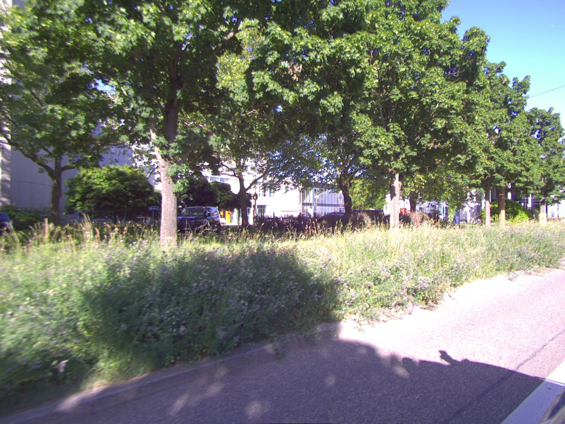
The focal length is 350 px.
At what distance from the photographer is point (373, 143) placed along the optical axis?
51.4 feet

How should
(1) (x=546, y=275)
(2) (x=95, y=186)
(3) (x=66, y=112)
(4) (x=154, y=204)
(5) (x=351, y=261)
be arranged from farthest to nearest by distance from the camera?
(4) (x=154, y=204), (2) (x=95, y=186), (3) (x=66, y=112), (1) (x=546, y=275), (5) (x=351, y=261)

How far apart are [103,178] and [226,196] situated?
11359 mm

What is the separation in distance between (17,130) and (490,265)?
17796 mm

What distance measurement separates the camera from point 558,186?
31770mm

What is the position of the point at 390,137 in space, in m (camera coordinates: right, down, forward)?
(4.64, -3.06, 14.83)

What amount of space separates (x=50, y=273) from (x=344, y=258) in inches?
170

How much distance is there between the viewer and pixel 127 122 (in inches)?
477

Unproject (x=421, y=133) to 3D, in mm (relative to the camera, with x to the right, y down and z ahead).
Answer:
(6703, -3621, 16546)

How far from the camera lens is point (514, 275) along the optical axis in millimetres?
7659

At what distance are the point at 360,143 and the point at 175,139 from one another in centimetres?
795

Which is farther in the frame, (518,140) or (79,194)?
(79,194)

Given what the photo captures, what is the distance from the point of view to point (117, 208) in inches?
1170

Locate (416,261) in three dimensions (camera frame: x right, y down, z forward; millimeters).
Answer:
(2474, 884, 6338)

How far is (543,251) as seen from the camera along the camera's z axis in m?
7.78

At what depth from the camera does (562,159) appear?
3084cm

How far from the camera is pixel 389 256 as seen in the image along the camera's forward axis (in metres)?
6.52

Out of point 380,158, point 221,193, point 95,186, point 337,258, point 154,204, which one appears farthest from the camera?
point 221,193

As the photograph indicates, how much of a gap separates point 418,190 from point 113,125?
1344 inches

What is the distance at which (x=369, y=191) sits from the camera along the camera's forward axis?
38.9 meters

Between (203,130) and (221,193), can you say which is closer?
(203,130)

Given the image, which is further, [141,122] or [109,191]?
[109,191]

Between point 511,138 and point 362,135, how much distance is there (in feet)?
46.5
